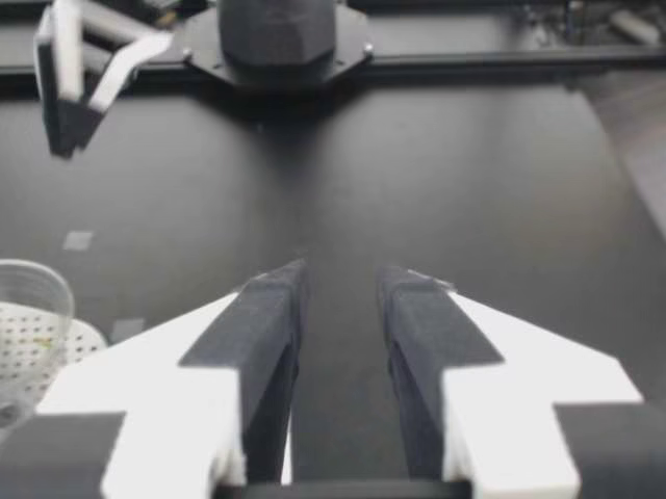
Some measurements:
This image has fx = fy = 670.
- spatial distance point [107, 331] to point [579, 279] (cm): 35.4
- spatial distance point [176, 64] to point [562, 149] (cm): 39.8
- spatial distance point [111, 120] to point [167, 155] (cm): 8.4
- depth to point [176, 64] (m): 0.688
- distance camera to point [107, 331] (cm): 46.7
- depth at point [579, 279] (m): 0.516
